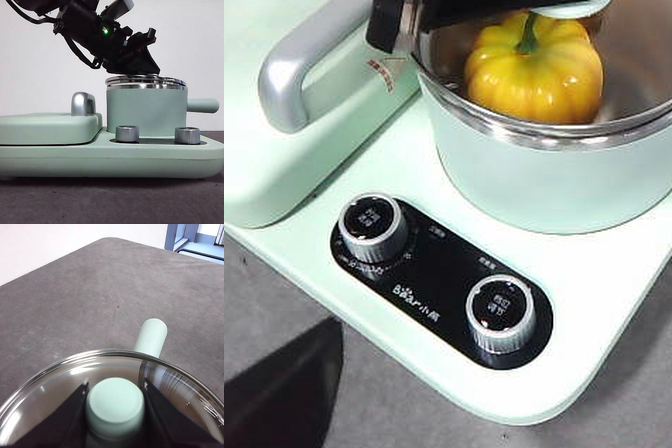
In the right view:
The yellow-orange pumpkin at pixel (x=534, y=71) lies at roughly 34.0 cm from the camera.
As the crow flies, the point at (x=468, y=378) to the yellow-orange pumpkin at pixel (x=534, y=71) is 16.4 cm.
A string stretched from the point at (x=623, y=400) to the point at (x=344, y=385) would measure 15.6 cm.
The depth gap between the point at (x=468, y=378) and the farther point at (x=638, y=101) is 4.8 cm.
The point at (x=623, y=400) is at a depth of 35.0 cm.
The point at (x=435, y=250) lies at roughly 34.7 cm from the camera.
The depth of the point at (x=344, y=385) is 37.6 cm.
